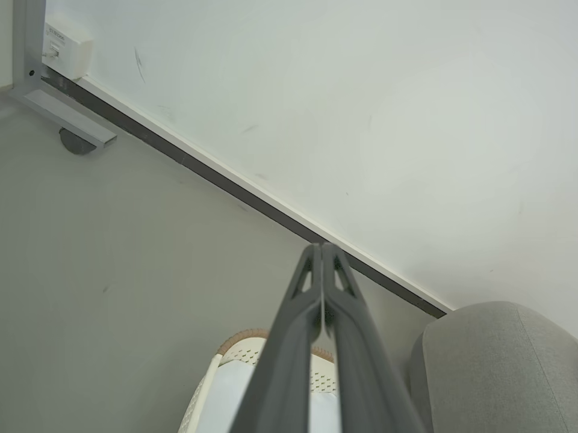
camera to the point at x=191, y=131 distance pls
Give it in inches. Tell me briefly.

Estimated at 28.7 inches.

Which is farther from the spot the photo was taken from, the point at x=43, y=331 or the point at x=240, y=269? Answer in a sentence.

I think the point at x=240, y=269.

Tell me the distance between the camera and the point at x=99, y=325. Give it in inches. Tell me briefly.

18.2 inches from the camera.

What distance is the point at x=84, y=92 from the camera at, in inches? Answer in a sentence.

I'd say 27.6 inches.

